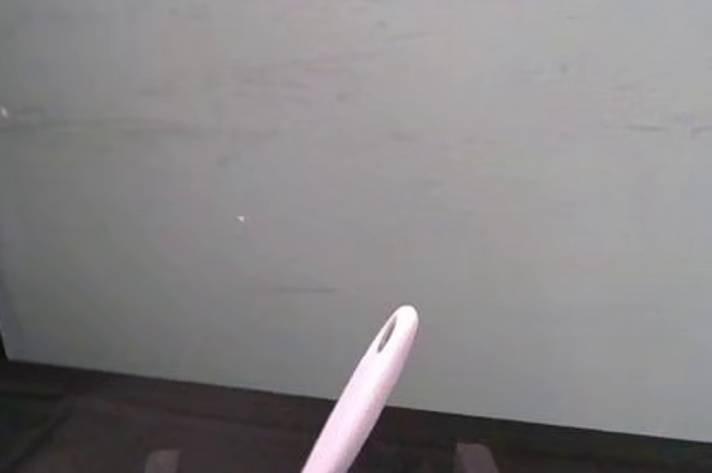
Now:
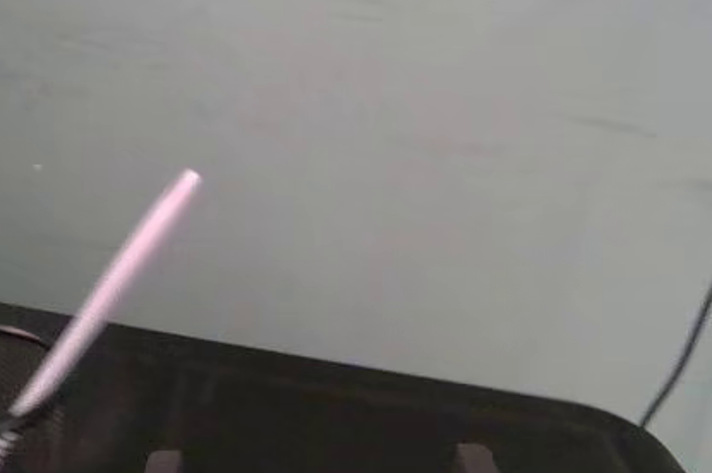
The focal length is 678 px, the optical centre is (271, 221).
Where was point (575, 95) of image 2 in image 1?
out of view
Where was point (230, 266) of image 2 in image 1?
[461, 299]
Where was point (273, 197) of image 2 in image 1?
[500, 218]
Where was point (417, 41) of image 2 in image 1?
[657, 6]
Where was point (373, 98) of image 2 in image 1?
[607, 85]
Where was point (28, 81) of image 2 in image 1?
[222, 135]
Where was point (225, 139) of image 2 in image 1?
[435, 162]
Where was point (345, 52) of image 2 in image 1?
[564, 38]
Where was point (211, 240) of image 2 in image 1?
[435, 274]
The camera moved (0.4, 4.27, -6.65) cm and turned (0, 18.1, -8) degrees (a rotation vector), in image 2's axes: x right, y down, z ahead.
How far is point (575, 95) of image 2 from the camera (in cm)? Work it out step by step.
Same point in image 1: out of view, so can't triangulate
Depth by eye ≈ 76.8 cm
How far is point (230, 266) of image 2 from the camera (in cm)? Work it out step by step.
Same point in image 1: (461, 299)
Lens distortion: small
Corrected for the turn = (461, 299) rotated by (0, -18.1, 8) degrees = (231, 306)
Parallax in y = 306 − 266 = 40 px
Pixels from centre = 306 − 221 = 85 px
Depth = (focal length × move down − pixels from centre × move ahead) / parallax = (678 × 4.27 − 85 × (-6.65)) / 40 = (2895.06 − (-565.25)) / 40 = 3460.31 / 40 = 86.5 cm
